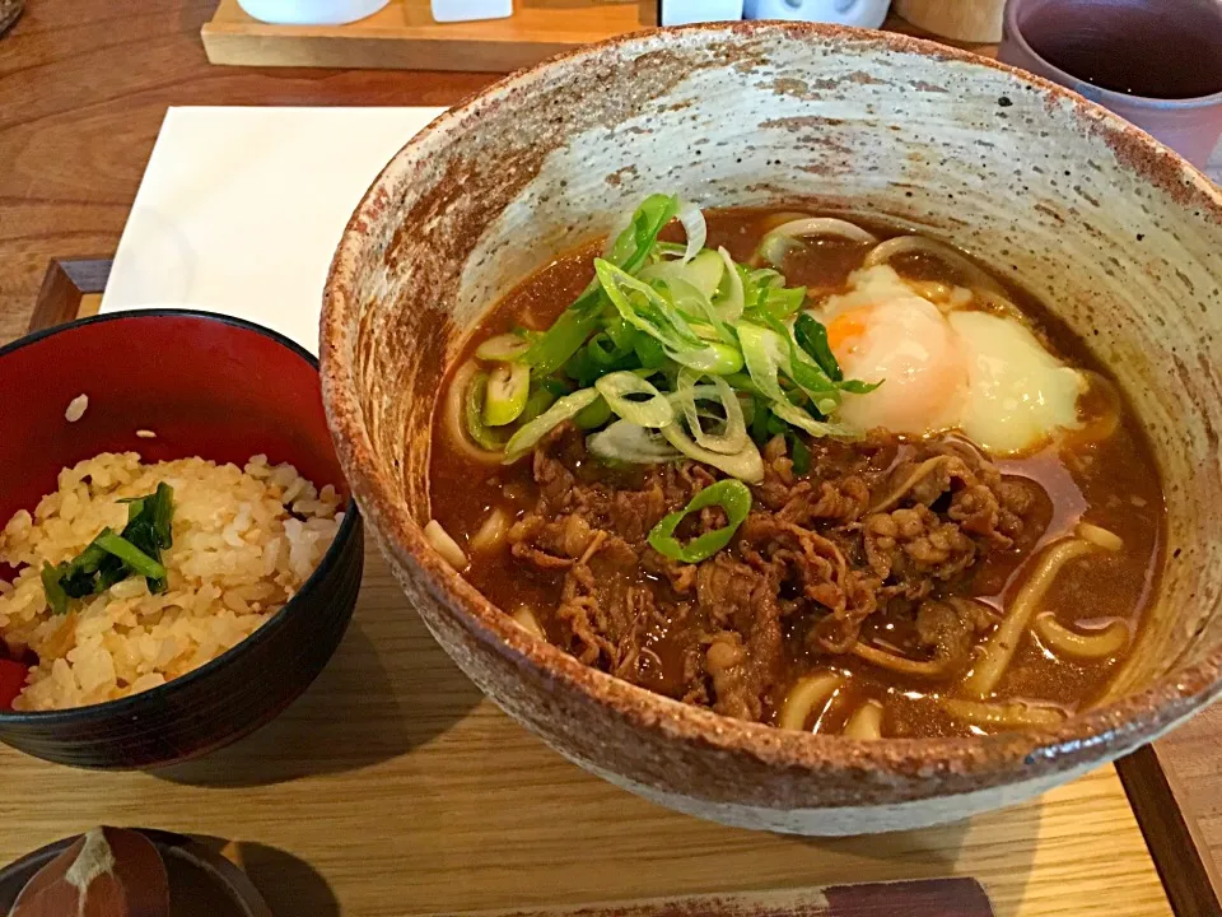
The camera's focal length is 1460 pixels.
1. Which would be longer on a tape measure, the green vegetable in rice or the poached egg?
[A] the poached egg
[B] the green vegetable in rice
[A]
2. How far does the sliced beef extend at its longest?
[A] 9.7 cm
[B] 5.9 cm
[A]
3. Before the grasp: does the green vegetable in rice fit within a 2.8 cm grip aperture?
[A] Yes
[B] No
[A]
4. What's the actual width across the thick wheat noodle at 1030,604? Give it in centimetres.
0.4 cm.
